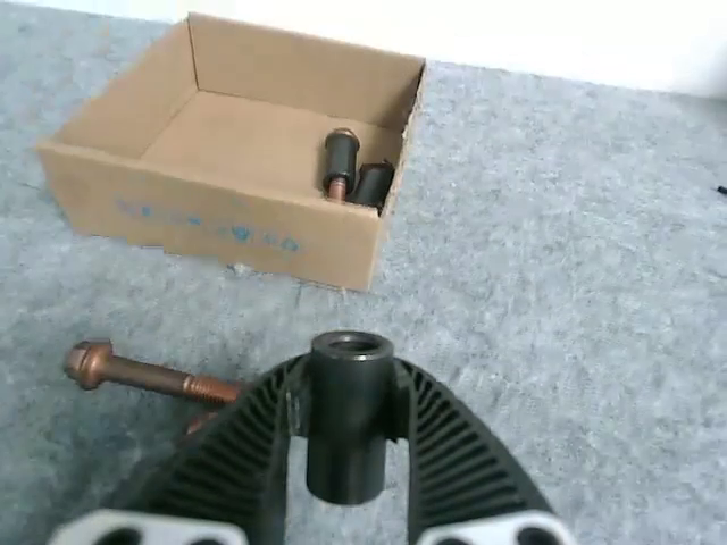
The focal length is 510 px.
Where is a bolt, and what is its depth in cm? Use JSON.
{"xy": [92, 362], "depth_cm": 19.4}
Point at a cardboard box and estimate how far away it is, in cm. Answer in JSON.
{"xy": [195, 156], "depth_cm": 30.1}
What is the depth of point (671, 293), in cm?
26.8
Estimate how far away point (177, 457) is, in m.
0.08
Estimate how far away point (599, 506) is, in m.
0.19
